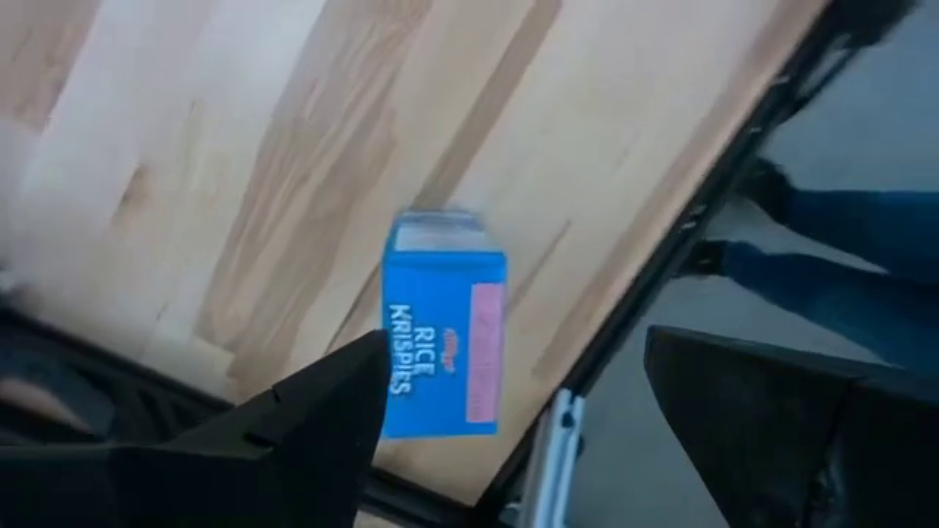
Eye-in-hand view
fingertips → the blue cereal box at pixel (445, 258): 55 millimeters
